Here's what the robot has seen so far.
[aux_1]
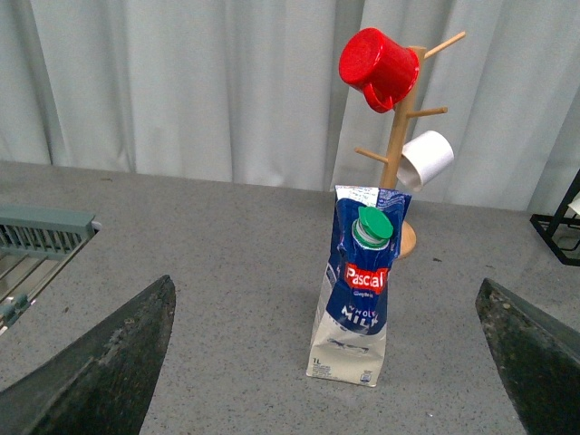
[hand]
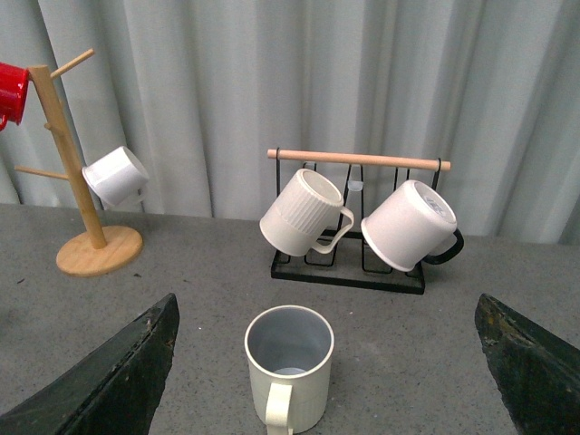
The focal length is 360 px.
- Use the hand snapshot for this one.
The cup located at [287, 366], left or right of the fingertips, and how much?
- 12 mm left.
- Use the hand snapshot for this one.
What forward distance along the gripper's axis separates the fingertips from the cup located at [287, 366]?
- About 195 mm.
